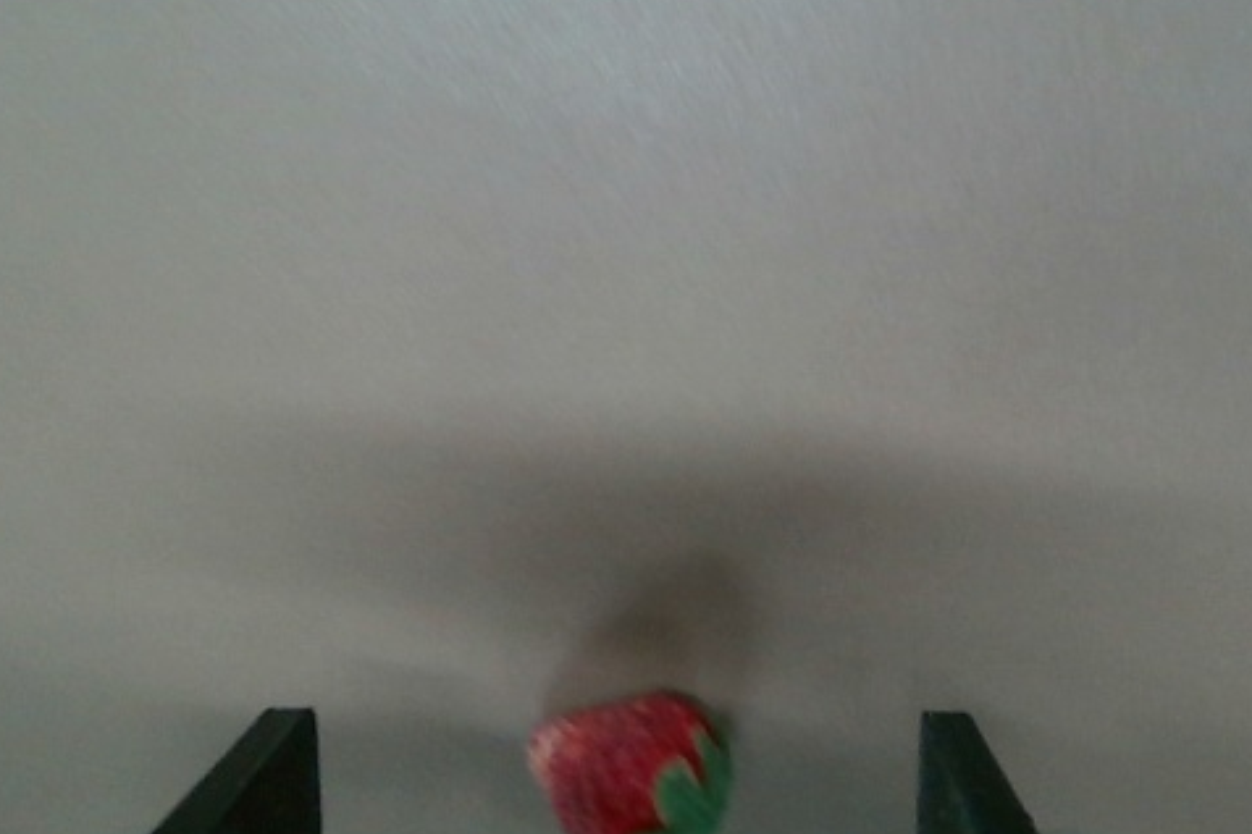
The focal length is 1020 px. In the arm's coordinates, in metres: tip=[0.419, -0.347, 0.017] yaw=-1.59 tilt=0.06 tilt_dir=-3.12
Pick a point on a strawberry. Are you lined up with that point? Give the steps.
Strawberry: pixel (633, 772)
Spot straight below the gripper: (629, 665)
Error right in the image: about 0.001 m
Error up in the image: about -0.010 m
Image right, in the arm's axes = (cos(yaw), sin(yaw)) = (cos(-1.59), sin(-1.59)) = (-0.019, -1.000)
Image up, in the arm's axes = (-sin(yaw), cos(yaw)) = (1.000, -0.019)
Move = error right * image right + error up * image up = 0.001 * (-0.019, -1.000) + (-0.010) * (1.000, -0.019) = (-0.010, -0.001) m
Target = tip + move = (0.419, -0.347) + (-0.010, -0.001) = (0.409, -0.348) m
Distance to move = sqrt((-0.010)^2 + (-0.001)^2) = 0.010 m
Lined up (within 0.02 m)? 0.010 < 0.02, so yes
